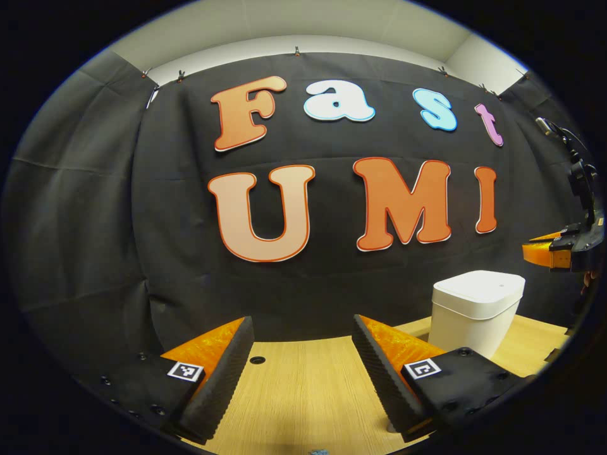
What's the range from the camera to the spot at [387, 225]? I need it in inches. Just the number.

23.0

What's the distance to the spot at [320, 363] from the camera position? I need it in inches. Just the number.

18.4

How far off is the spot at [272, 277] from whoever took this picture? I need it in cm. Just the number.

59.9

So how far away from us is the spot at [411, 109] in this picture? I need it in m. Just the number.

0.556

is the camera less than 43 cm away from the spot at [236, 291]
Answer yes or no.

No

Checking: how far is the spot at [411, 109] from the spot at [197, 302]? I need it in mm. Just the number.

1106

